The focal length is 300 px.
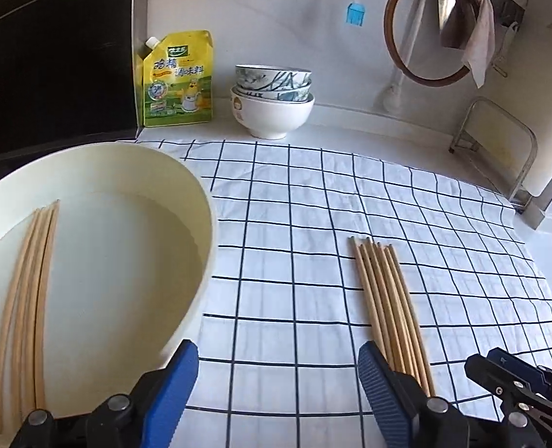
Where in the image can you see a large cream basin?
(187, 215)

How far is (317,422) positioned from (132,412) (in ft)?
0.503

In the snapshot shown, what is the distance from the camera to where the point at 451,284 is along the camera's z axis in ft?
0.948

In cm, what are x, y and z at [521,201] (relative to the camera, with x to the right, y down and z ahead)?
(50.3, -7.0, 46.1)

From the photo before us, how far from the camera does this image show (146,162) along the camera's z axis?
0.266 m

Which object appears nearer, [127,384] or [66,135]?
[127,384]

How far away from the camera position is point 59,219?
254 millimetres

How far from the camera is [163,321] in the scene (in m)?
0.192

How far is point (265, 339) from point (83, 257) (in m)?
0.176

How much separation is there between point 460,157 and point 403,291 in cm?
50.0

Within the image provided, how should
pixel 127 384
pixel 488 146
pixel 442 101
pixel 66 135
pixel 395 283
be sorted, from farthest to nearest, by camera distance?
pixel 442 101, pixel 488 146, pixel 66 135, pixel 395 283, pixel 127 384

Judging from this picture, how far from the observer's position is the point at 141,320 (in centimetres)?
19.0

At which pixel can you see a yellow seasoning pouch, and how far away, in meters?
[178,79], 0.470 meters

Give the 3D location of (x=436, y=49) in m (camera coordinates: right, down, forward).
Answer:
(0.313, -0.366, 0.462)

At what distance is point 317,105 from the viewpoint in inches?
21.75

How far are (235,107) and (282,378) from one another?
1.272 ft

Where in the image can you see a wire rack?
(496, 148)

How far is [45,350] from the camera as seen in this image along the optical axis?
155 millimetres

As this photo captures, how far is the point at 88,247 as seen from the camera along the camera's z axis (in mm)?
233

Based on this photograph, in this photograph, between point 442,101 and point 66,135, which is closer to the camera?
point 66,135
